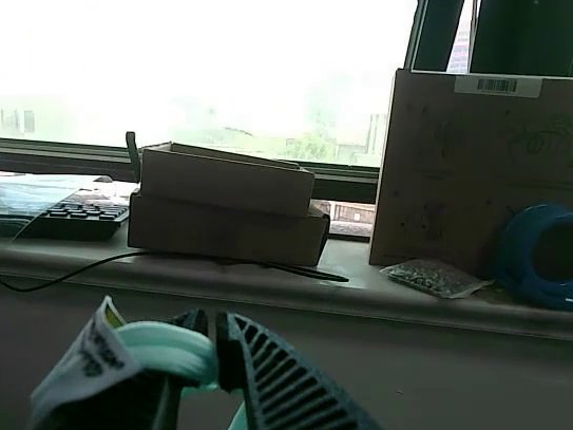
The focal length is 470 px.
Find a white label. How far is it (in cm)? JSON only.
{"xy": [482, 85], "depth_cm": 42.6}
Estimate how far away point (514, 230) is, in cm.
46.0
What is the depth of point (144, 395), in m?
0.098
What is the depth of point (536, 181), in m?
0.455
